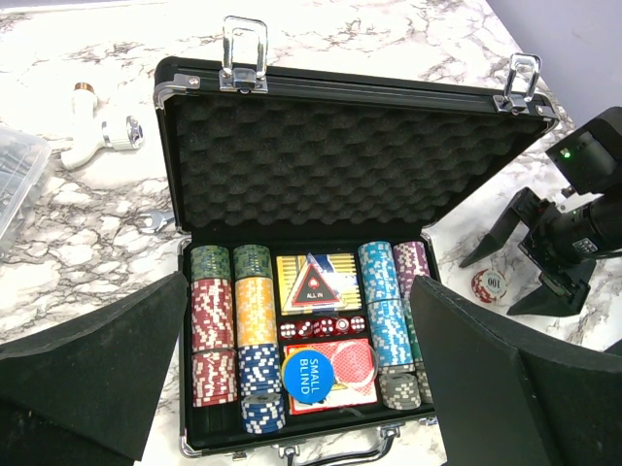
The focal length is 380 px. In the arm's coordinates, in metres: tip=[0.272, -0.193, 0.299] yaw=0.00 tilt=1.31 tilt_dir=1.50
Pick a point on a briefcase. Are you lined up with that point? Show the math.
Briefcase: at (303, 164)
Where the gripper would land if lowered straight down: (242, 359)
Gap right in the picture: about 0.030 m
Gap up in the picture: about 0.145 m
Picture right, in the arm's axes = (cos(yaw), sin(yaw)) = (cos(0.00), sin(0.00)) = (1.000, 0.000)
Picture up, in the arm's axes = (-sin(yaw), cos(yaw)) = (0.000, 1.000)
Move = gap right * picture right + gap up * picture up = 0.030 * (1.000, 0.000) + 0.145 * (0.000, 1.000) = (0.030, 0.145) m
New position = tip + move = (0.272, -0.193) + (0.030, 0.145) = (0.302, -0.048) m
Length of the move = sqrt(0.030^2 + 0.145^2) = 0.148 m
Lined up (within 0.02 m)? 0.148 >= 0.02, so no
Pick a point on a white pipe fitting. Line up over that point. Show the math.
White pipe fitting: at (120, 135)
Where the gripper would land if lowered straight down: (242, 359)
Gap right in the picture: about -0.155 m
Gap up in the picture: about 0.237 m
Picture right, in the arm's axes = (cos(yaw), sin(yaw)) = (cos(0.00), sin(0.00)) = (1.000, 0.000)
Picture up, in the arm's axes = (-sin(yaw), cos(yaw)) = (0.000, 1.000)
Move = gap right * picture right + gap up * picture up = -0.155 * (1.000, 0.000) + 0.237 * (0.000, 1.000) = (-0.155, 0.237) m
New position = tip + move = (0.272, -0.193) + (-0.155, 0.237) = (0.117, 0.044) m
Length of the move = sqrt((-0.155)^2 + 0.237^2) = 0.283 m
Lined up before the move (within 0.02 m)? 0.283 >= 0.02, so no
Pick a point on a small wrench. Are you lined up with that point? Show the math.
Small wrench: at (160, 218)
Where the gripper would land if lowered straight down: (242, 359)
Gap right in the picture: about -0.101 m
Gap up in the picture: about 0.154 m
Picture right, in the arm's axes = (cos(yaw), sin(yaw)) = (cos(0.00), sin(0.00)) = (1.000, 0.000)
Picture up, in the arm's axes = (-sin(yaw), cos(yaw)) = (0.000, 1.000)
Move = gap right * picture right + gap up * picture up = -0.101 * (1.000, 0.000) + 0.154 * (0.000, 1.000) = (-0.101, 0.154) m
New position = tip + move = (0.272, -0.193) + (-0.101, 0.154) = (0.171, -0.039) m
Length of the move = sqrt((-0.101)^2 + 0.154^2) = 0.184 m
Lined up (within 0.02 m)? 0.184 >= 0.02, so no
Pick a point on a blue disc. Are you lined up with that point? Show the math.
Blue disc: at (309, 374)
Where the gripper would land if lowered straight down: (242, 359)
Gap right in the picture: about 0.066 m
Gap up in the picture: about -0.012 m
Picture right, in the arm's axes = (cos(yaw), sin(yaw)) = (cos(0.00), sin(0.00)) = (1.000, 0.000)
Picture up, in the arm's axes = (-sin(yaw), cos(yaw)) = (0.000, 1.000)
Move = gap right * picture right + gap up * picture up = 0.066 * (1.000, 0.000) + (-0.012) * (0.000, 1.000) = (0.066, -0.012) m
New position = tip + move = (0.272, -0.193) + (0.066, -0.012) = (0.338, -0.205) m
Length of the move = sqrt(0.066^2 + (-0.012)^2) = 0.067 m
Lined up (within 0.02 m)? 0.067 >= 0.02, so no
